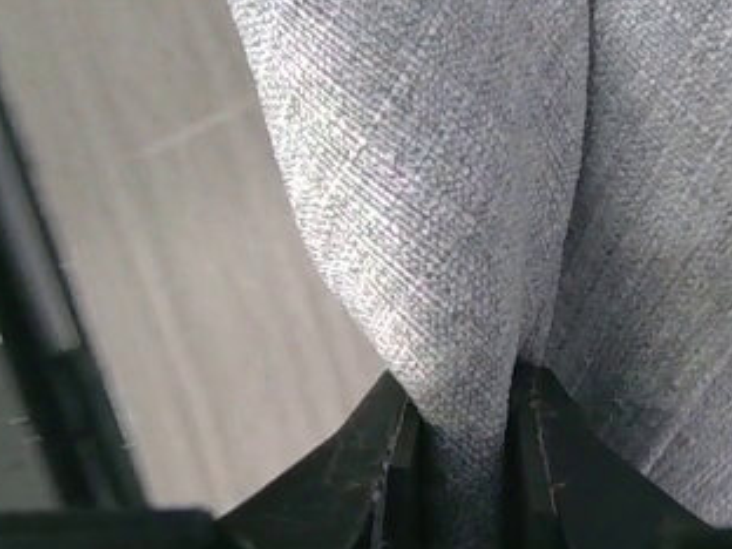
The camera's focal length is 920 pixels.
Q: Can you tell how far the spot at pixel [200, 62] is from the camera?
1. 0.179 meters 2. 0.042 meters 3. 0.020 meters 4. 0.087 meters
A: 1
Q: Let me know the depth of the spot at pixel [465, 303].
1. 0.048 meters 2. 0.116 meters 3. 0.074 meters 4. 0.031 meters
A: 2
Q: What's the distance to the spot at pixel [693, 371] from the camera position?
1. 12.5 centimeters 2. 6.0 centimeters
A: 1
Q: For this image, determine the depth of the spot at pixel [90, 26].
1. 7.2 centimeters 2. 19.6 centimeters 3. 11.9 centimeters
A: 2
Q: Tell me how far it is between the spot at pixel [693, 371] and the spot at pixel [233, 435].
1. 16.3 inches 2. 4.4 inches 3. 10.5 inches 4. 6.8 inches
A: 2
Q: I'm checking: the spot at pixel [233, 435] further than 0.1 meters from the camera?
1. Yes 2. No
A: 1
